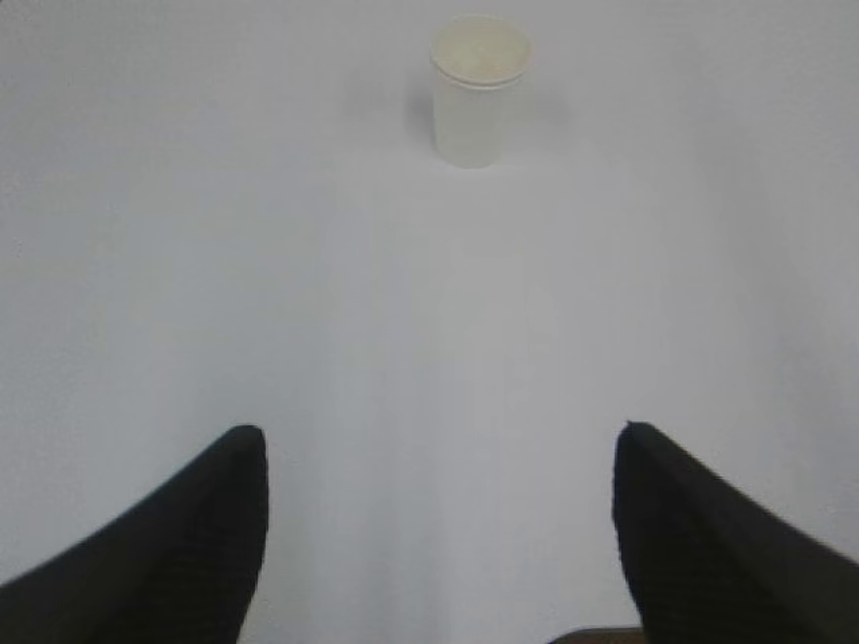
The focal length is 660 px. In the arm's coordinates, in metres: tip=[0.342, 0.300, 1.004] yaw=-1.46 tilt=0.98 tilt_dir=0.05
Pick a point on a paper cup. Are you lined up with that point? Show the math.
Paper cup: at (481, 52)
Spot straight below the gripper: below the image
Gap right in the image ≈ 0.047 m
Gap up in the image ≈ 0.378 m
Image right, in the arm's axes = (cos(yaw), sin(yaw)) = (cos(-1.46), sin(-1.46)) = (0.111, -0.994)
Image up, in the arm's axes = (-sin(yaw), cos(yaw)) = (0.994, 0.111)
Move = gap right × image right + gap up × image up = 0.047 × (0.111, -0.994) + 0.378 × (0.994, 0.111) = (0.381, -0.005) m
Goal = tip + move = (0.342, 0.300) + (0.381, -0.005) = (0.723, 0.295) m
Distance to move = √(0.381² + (-0.005)²) = 0.381 m
Lined up (within 0.02 m)? 0.381 ≥ 0.02, so no
